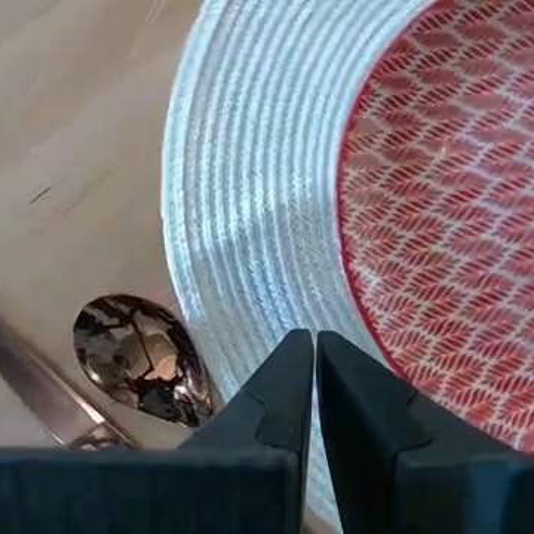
(1) Can the hand, opened 0.9 in, get around the spoon? Yes or no?
Solution: No
(2) Tell me how long the spoon is, end to end.
Solution: 2.2 in
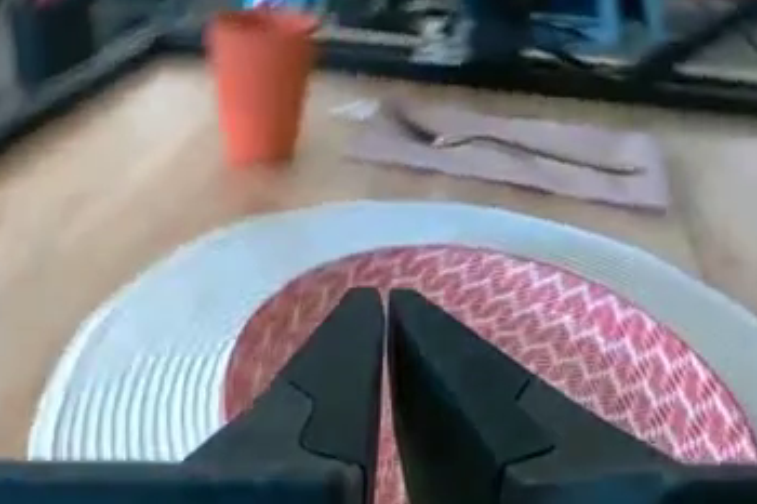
(3) Can the hand, opened 3.9 in, get around the orange cup? Yes or no?
Solution: Yes
(4) Tell me how long the orange cup is, end to end.
Solution: 4.8 in
